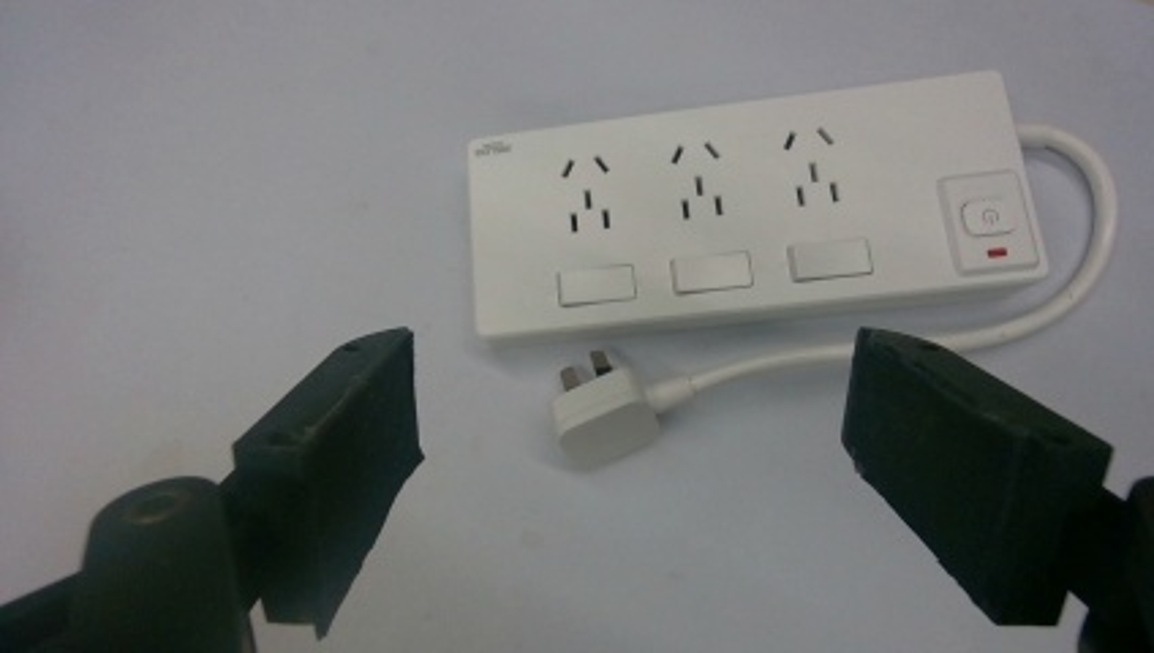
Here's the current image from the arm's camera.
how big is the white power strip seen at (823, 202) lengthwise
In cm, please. 20.5cm.
